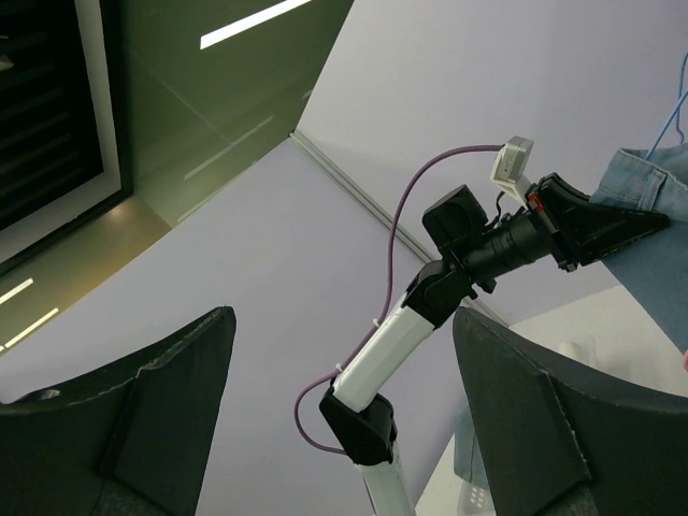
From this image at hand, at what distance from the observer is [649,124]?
2.542 feet

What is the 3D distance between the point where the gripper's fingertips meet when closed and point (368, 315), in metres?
1.058

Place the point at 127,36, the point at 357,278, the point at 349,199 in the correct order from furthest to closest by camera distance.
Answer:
the point at 127,36 → the point at 349,199 → the point at 357,278

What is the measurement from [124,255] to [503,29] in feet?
7.870

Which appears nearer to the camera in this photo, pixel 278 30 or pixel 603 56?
pixel 603 56

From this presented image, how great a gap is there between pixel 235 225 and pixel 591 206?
36.14 inches

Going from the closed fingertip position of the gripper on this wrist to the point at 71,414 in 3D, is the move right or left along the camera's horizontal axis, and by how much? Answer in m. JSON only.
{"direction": "left", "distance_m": 0.040}

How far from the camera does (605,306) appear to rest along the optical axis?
1.003m

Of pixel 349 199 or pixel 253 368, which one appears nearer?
pixel 253 368

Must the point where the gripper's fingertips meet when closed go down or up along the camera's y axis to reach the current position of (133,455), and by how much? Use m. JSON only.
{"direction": "down", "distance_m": 0.018}

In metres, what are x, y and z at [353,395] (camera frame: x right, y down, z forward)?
(0.007, 0.187, 0.594)

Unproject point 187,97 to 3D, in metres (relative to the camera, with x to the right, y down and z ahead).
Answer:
(-0.722, -0.743, 1.878)

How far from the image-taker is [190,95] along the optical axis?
1.864m

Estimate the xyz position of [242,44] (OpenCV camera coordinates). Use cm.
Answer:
(-41.9, -86.3, 165.3)

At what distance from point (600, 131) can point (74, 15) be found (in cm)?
188.2

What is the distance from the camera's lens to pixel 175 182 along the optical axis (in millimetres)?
2496

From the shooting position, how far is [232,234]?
114.6 cm

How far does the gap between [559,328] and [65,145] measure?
90.98 inches

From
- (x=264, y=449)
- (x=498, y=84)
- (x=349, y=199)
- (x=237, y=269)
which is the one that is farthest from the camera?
(x=349, y=199)

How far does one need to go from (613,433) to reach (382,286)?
1.205 metres

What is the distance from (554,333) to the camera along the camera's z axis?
3.623 feet

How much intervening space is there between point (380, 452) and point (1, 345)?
7.755 ft

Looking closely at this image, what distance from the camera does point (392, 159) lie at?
118.3cm

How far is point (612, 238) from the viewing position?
0.436 metres

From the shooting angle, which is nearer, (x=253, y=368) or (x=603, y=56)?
(x=603, y=56)

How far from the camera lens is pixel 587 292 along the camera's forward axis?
1.100 meters

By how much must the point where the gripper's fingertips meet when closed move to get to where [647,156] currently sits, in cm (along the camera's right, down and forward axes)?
(29.7, -12.4, 26.2)
